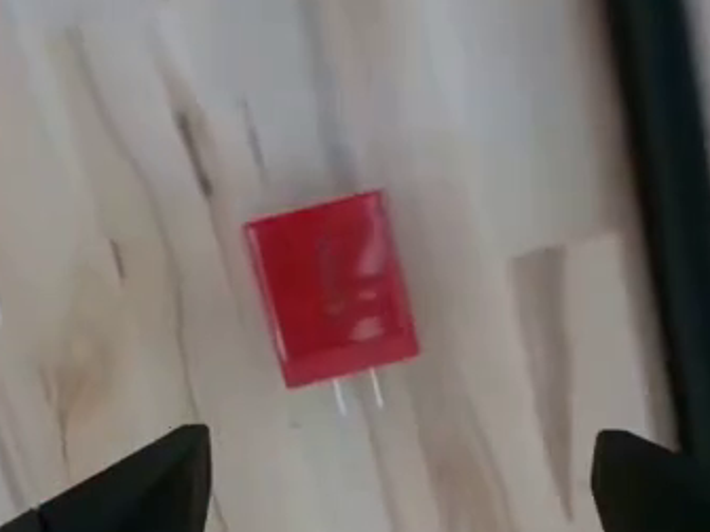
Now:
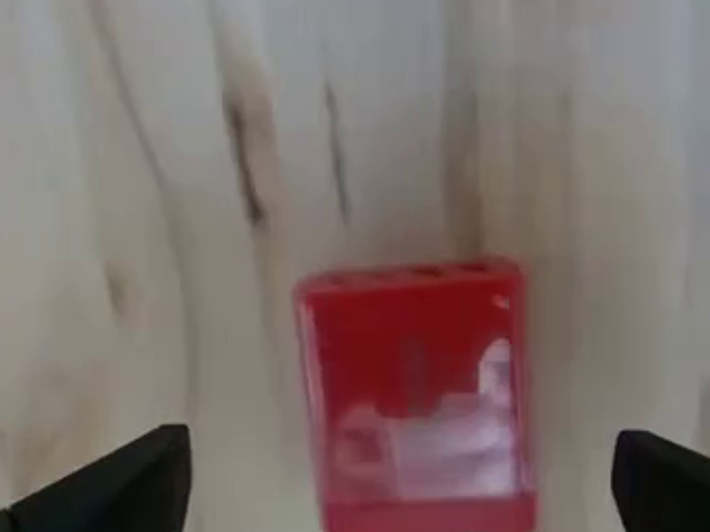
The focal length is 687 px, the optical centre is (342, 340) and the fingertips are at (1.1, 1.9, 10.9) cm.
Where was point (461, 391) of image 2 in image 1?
[357, 272]
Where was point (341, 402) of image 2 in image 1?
[282, 290]
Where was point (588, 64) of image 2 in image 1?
[399, 61]
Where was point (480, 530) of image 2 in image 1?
[385, 359]
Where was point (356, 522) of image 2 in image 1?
[303, 366]
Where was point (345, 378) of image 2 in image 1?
[282, 275]
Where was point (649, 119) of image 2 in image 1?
[441, 90]
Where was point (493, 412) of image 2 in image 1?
[379, 281]
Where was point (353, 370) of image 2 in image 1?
[286, 268]
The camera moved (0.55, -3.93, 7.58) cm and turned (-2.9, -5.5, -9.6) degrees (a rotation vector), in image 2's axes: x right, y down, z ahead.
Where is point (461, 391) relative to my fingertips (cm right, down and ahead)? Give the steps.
In image 1: (357, 272)
Lens distortion: small
Without the rotation = (357, 272) rotated by (2.9, 5.5, 9.6) degrees = (438, 245)
Shift in y = 245 − 391 = -146 px
Pixels from centre = 245 − 340 = -95 px
Depth = (focal length × move down − pixels from centre × move ahead) ÷ shift = (687 × (-3.93) − (-95) × 7.58) ÷ (-146) = (-2699.91 − (-720.1)) ÷ (-146) = -1979.81 ÷ (-146) = 13.6 cm
Right of the camera = (x − centre x) × depth ÷ focal length = (461 − 342) × 13.6 ÷ 687 = 2.4 cm
Down from the camera = (y − centre y) × depth ÷ focal length = (391 − 340) × 13.6 ÷ 687 = 1.0 cm
From the fingertips = (right, down, depth) − fingertips = (2.4, 1.0, 13.6) − (1.1, 1.9, 10.9) = (1.3, -0.9, 2.7) cm
If I closed now, would that point be between the fingertips? no
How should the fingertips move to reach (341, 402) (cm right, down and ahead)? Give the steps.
In image 1: (282, 290)
Lens distortion: small
Without the rotation = (282, 290) rotated by (2.9, 5.5, 9.6) degrees = (360, 251)
Shift in y = 251 − 402 = -151 px
Pixels from centre = 251 − 340 = -89 px
Depth = (focal length × move down − pixels from centre × move ahead) ÷ shift = (687 × (-3.93) − (-89) × 7.58) ÷ (-151) = (-2699.91 − (-674.62)) ÷ (-151) = -2025.29 ÷ (-151) = 13.4 cm
Right of the camera = (x − centre x) × depth ÷ focal length = (341 − 342) × 13.4 ÷ 687 = 0.0 cm
Down from the camera = (y − centre y) × depth ÷ focal length = (402 − 340) × 13.4 ÷ 687 = 1.2 cm
From the fingertips = (right, down, depth) − fingertips = (0.0, 1.2, 13.4) − (1.1, 1.9, 10.9) = (-1.1, -0.7, 2.5) cm
If I closed now, would that point be between the fingertips? no
